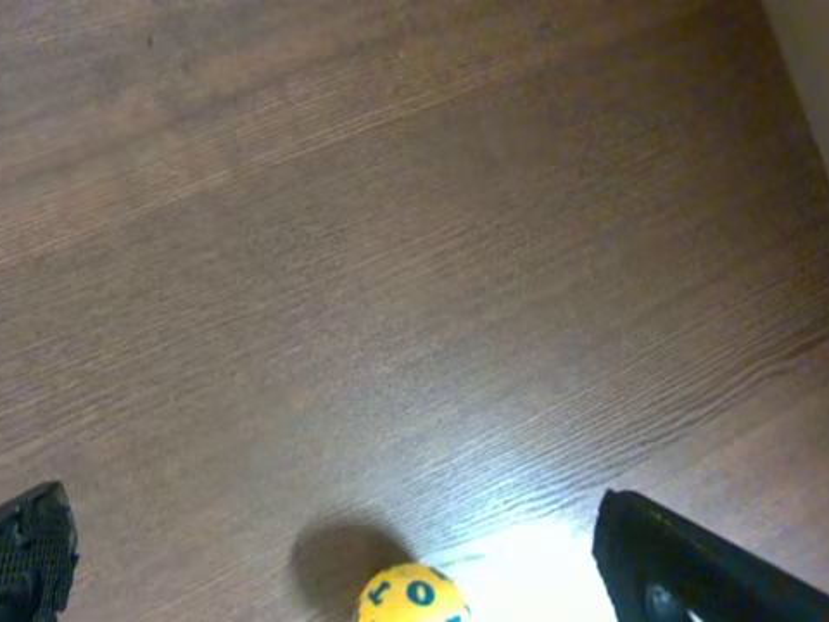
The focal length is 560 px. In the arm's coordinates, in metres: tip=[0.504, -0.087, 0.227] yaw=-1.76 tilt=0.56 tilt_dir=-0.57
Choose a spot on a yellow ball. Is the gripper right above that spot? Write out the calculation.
Yellow ball: pixel (410, 595)
Going straight down, the gripper lands at: (249, 402)
Error right in the image ≈ 0.079 m
Error up in the image ≈ -0.094 m
Image right, in the arm's axes = (cos(yaw), sin(yaw)) = (cos(-1.76), sin(-1.76)) = (-0.188, -0.982)
Image up, in the arm's axes = (-sin(yaw), cos(yaw)) = (0.982, -0.188)
Move = error right × image right + error up × image up = 0.079 × (-0.188, -0.982) + (-0.094) × (0.982, -0.188) = (-0.107, -0.060) m
Goal = tip + move = (0.504, -0.087) + (-0.107, -0.060) = (0.397, -0.147) m
Length of the move = √((-0.107)² + (-0.060)²) = 0.123 m
Lined up (within 0.02 m)? 0.123 ≥ 0.02, so no
